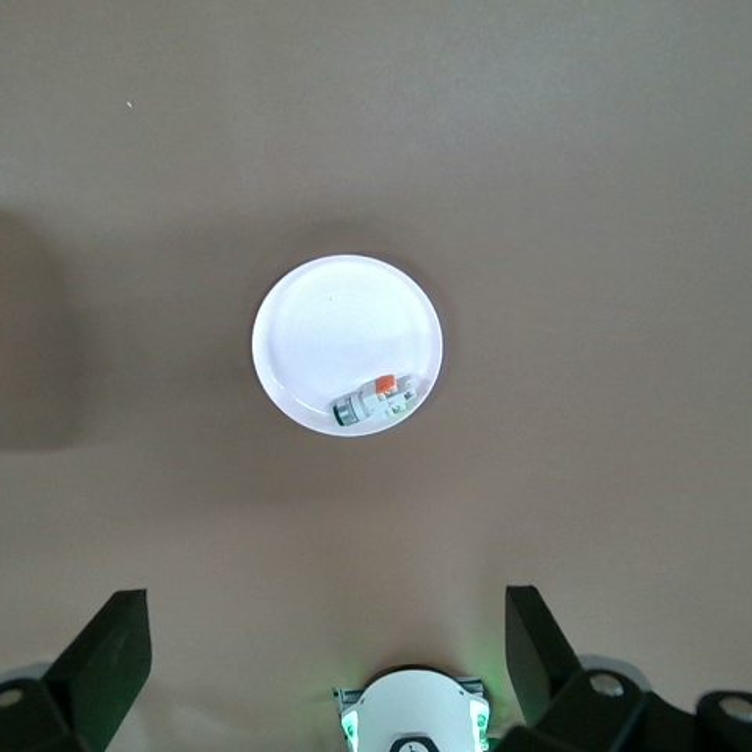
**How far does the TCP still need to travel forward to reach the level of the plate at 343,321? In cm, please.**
44.3

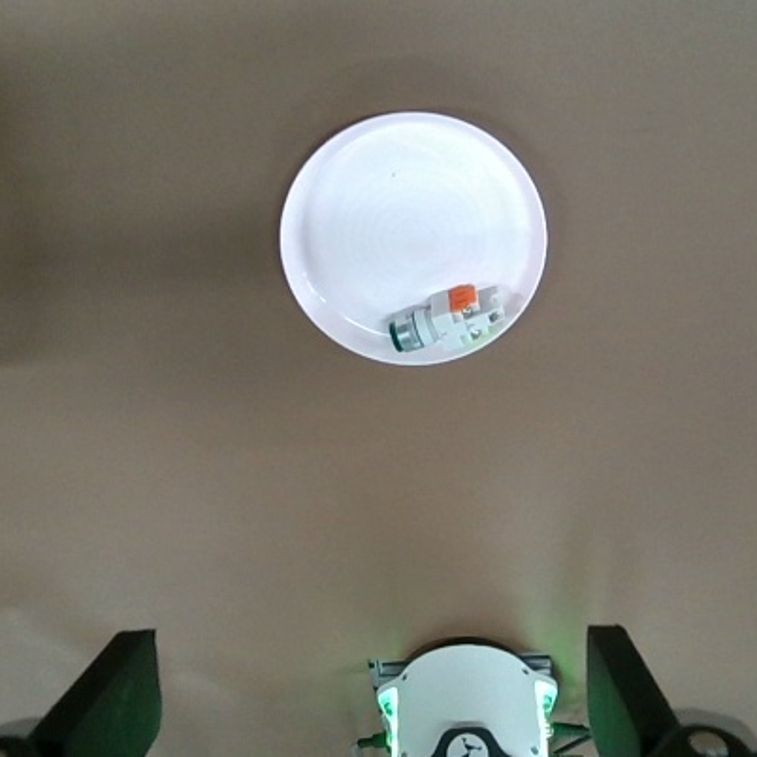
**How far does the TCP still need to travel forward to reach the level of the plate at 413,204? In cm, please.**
36.1

